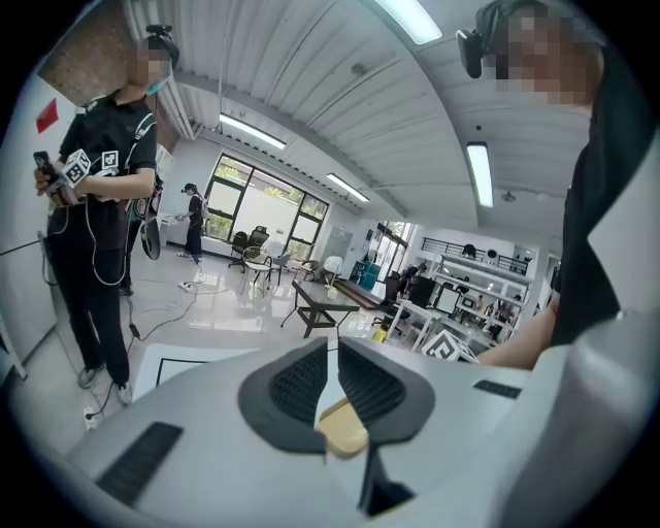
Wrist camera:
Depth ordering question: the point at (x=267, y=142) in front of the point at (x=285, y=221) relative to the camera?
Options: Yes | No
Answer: Yes
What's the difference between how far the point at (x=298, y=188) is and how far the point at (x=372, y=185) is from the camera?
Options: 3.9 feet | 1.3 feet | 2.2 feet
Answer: 3.9 feet
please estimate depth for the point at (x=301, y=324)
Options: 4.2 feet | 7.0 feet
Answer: 7.0 feet
